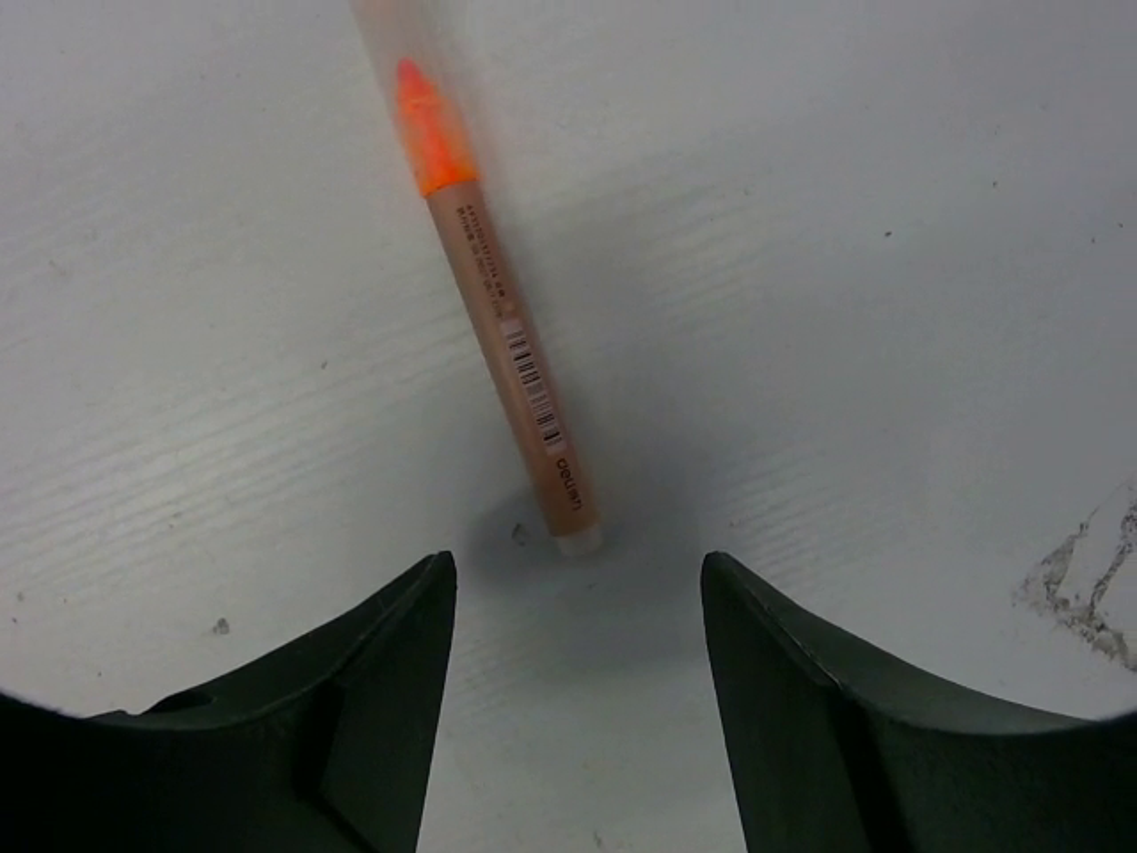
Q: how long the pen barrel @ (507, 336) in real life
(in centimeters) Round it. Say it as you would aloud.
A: Eight centimetres
